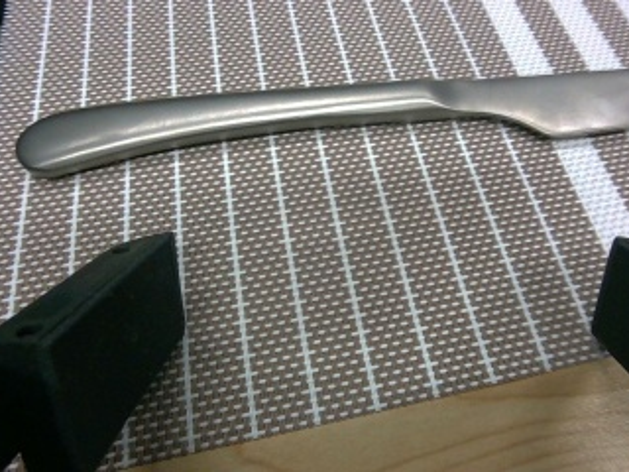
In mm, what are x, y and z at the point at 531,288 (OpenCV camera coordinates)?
(51, 12, 97)

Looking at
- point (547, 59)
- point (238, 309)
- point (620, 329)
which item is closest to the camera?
point (620, 329)

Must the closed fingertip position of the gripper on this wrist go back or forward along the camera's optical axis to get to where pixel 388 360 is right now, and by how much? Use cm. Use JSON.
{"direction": "back", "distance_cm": 2.1}

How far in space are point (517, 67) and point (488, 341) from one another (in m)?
0.085

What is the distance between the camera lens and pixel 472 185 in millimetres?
109

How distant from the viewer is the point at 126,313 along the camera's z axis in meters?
0.071

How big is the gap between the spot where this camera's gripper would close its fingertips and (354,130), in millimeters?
38

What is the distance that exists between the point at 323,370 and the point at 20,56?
0.130 m

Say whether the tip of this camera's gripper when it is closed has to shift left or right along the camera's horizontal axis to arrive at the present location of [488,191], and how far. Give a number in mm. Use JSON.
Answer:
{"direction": "right", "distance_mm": 27}

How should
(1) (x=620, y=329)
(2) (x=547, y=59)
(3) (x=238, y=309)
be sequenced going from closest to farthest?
(1) (x=620, y=329), (3) (x=238, y=309), (2) (x=547, y=59)

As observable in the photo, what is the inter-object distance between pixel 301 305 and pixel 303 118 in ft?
0.165

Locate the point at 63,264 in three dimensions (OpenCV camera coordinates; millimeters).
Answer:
(-59, 7, 106)

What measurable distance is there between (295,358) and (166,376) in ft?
0.091

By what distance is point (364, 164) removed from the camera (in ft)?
0.371

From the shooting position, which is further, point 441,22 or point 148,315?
point 441,22

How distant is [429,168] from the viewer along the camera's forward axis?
11.1 cm

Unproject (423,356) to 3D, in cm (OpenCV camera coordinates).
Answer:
(2.4, 2.6, 9.2)

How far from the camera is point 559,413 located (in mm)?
85

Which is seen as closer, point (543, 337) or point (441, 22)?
point (543, 337)

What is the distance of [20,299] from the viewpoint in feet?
0.336

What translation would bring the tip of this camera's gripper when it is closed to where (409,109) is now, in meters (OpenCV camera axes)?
(0.007, -0.042, 0.002)

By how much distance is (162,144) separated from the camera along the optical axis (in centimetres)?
11.5

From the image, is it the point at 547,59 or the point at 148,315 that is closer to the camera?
the point at 148,315

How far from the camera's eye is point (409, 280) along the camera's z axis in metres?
0.099

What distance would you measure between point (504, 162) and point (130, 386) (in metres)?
0.100

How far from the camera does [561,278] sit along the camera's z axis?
3.82 inches

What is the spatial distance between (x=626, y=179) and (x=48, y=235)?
0.489 ft
